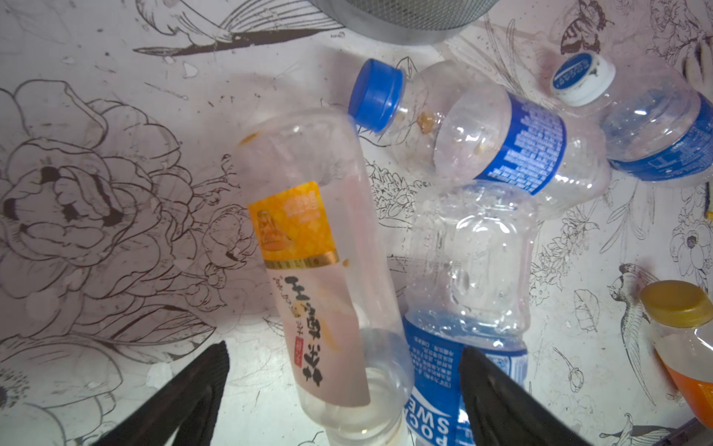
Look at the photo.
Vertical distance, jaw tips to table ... 0.06 metres
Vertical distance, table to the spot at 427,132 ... 0.04 metres
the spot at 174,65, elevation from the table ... 0.00 metres
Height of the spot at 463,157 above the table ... 0.05 metres
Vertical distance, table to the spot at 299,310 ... 0.04 metres
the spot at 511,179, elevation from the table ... 0.05 metres
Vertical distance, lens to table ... 0.15 metres
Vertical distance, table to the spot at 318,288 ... 0.05 metres
